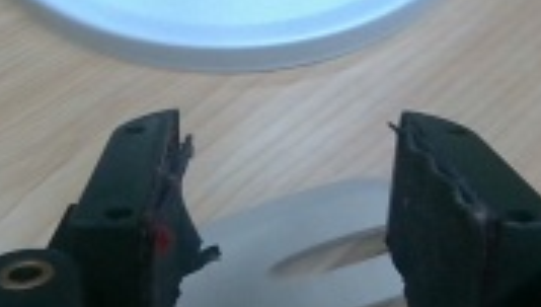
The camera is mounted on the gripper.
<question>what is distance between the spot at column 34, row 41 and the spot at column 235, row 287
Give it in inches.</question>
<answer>The distance is about 4.8 inches.</answer>
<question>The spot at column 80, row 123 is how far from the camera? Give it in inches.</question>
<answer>The depth is 8.4 inches.</answer>
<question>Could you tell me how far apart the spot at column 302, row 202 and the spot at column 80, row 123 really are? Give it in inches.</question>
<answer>approx 3.1 inches</answer>
